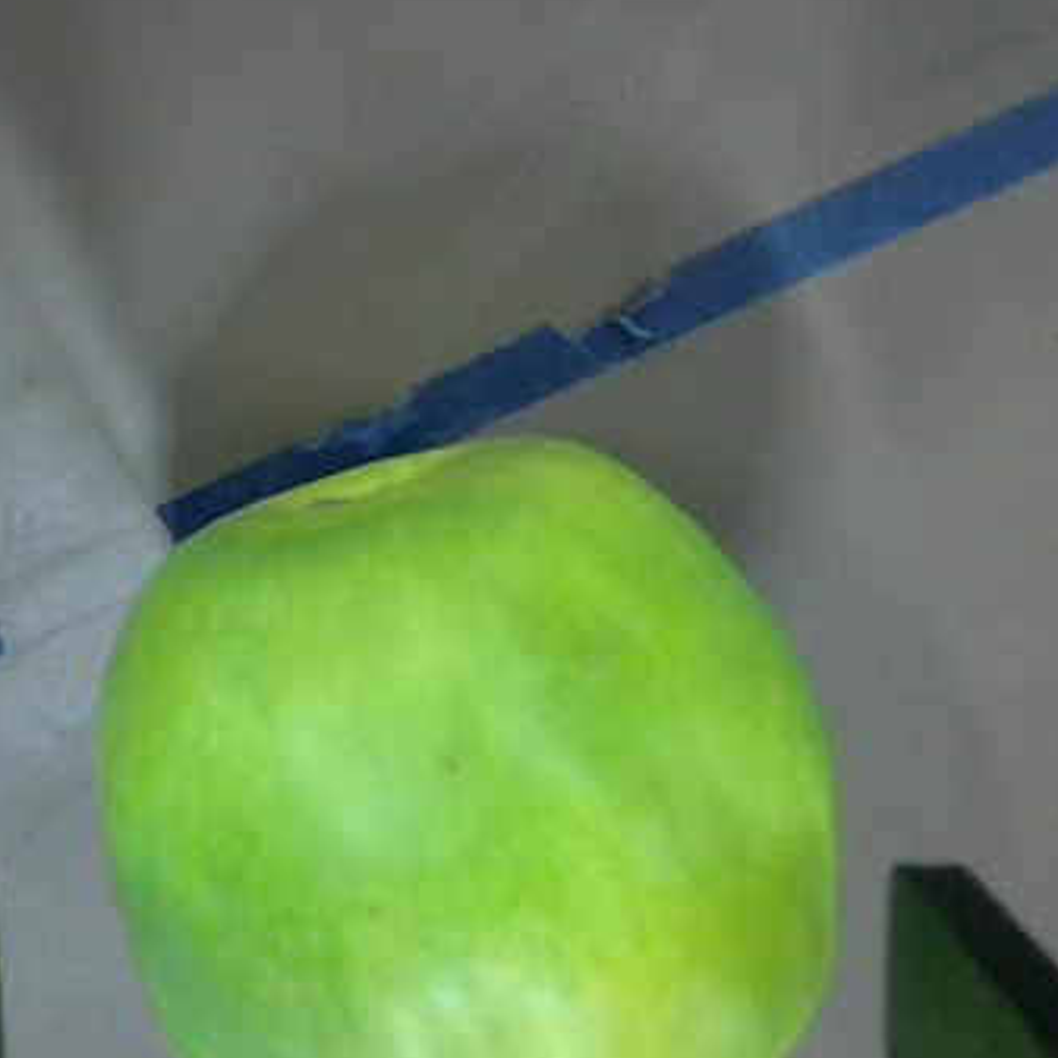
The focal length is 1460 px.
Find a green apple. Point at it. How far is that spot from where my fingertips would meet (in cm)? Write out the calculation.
Where the fingertips would meet: pixel (432, 905), depth ≈ 16.0 cm
Green apple: pixel (461, 757), depth ≈ 13.8 cm
Forward = object depth − fingertip depth = 13.8 − 16.0 = -2.2 cm
Right of the fingertips ≈ 0.1 cm
Down from the fingertips ≈ -2.2 cm
Total distance = √(forward² + right² + down²) = √((-2.2)² + 0.1² + (-2.2)²) = 3.1 cm
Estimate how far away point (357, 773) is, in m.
0.139
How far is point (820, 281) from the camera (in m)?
0.188
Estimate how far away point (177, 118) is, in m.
0.176
